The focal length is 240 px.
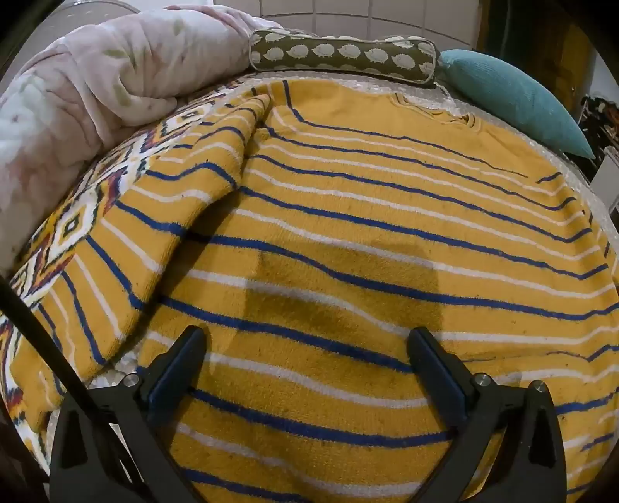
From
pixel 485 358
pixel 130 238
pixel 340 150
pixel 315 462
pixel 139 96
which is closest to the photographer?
pixel 315 462

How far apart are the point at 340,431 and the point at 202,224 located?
0.426ft

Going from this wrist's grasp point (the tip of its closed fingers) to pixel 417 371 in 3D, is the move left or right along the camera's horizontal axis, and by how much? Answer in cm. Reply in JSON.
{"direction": "right", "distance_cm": 4.9}

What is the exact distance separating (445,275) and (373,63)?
45.2 centimetres

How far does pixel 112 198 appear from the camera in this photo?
0.585 feet

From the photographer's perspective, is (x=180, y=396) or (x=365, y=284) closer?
(x=180, y=396)

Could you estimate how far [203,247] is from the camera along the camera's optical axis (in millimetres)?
125

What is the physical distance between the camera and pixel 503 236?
0.442 ft

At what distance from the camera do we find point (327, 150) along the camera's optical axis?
0.19 meters

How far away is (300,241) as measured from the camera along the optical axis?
12.9 cm

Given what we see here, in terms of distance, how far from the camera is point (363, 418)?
0.254 ft

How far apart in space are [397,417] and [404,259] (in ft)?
0.27

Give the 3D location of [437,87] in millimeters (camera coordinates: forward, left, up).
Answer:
(385, -304, 402)

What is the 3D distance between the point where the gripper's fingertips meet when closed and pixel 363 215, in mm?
73

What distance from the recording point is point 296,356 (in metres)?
0.09

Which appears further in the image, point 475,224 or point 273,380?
point 475,224

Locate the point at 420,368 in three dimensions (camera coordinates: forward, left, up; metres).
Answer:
(0.087, -0.049, -0.047)

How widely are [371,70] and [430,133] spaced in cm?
28.1

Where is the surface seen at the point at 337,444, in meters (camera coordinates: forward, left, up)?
(0.072, -0.012, -0.072)

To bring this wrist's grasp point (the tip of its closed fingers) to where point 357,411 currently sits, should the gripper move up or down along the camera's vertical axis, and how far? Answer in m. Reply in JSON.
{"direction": "down", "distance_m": 0.025}

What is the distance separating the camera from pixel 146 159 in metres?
0.21

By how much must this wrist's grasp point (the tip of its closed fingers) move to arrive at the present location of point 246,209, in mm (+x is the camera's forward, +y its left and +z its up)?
(7, 36, 64)

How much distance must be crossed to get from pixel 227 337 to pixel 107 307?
0.08 metres

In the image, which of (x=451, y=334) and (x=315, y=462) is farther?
(x=451, y=334)

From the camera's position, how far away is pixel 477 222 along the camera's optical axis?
14.2cm

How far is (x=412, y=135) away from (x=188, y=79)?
408 mm

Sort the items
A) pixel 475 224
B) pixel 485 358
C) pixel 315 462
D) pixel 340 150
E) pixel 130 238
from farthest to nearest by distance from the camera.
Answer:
1. pixel 340 150
2. pixel 475 224
3. pixel 130 238
4. pixel 485 358
5. pixel 315 462
